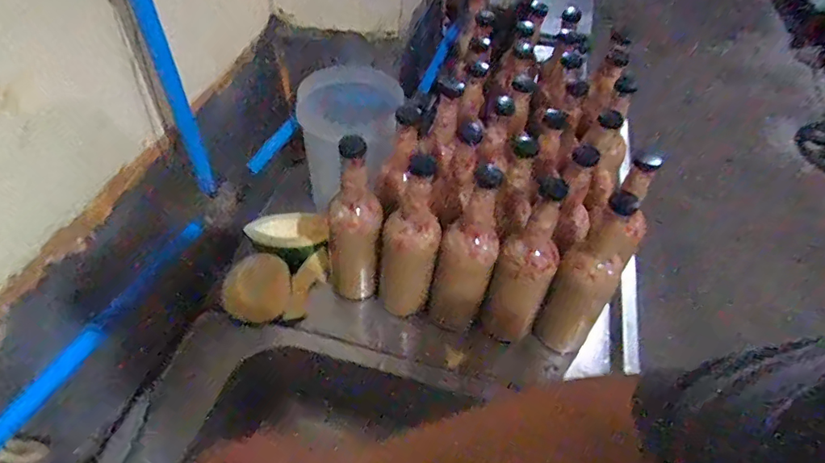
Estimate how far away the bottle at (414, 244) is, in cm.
69.8
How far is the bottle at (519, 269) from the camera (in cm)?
68.7
